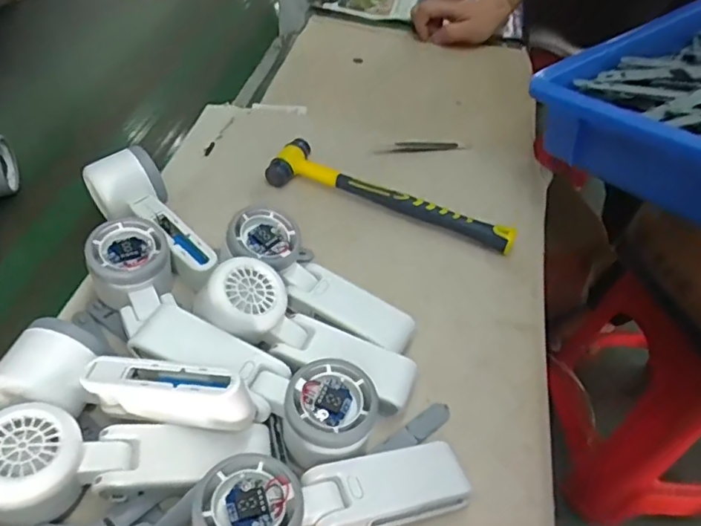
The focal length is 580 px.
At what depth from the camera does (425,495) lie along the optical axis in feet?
1.166

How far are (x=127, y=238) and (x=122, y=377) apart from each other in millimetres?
134

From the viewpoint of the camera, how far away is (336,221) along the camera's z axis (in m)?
0.528

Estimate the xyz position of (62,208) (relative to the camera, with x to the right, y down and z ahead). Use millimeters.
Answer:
(-276, -52, 550)

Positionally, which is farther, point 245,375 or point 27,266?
point 27,266

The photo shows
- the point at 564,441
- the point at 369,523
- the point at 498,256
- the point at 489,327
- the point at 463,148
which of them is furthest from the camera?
the point at 564,441

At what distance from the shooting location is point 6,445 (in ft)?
1.035

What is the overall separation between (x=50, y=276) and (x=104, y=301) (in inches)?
3.10

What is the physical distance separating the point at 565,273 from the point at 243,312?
1.122 meters

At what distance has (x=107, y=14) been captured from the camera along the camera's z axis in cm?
85.0

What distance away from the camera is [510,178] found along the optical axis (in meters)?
0.606

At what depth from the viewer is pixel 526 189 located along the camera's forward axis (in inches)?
23.71

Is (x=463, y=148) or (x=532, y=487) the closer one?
(x=532, y=487)

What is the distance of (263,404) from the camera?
0.373m

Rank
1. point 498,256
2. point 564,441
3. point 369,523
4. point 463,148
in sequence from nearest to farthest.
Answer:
point 369,523 → point 498,256 → point 463,148 → point 564,441

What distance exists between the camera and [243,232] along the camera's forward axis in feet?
1.459

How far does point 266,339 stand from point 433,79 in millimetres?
428

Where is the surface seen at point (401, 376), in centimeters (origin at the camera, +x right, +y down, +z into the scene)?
(3.6, 8.1, 41.1)

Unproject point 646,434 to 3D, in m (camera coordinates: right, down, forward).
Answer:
(0.653, 0.379, 1.268)

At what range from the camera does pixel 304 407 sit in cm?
35.9

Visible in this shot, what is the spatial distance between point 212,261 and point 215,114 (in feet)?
0.873

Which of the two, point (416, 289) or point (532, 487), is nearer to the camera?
point (532, 487)

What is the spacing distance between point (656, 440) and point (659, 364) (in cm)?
28.0
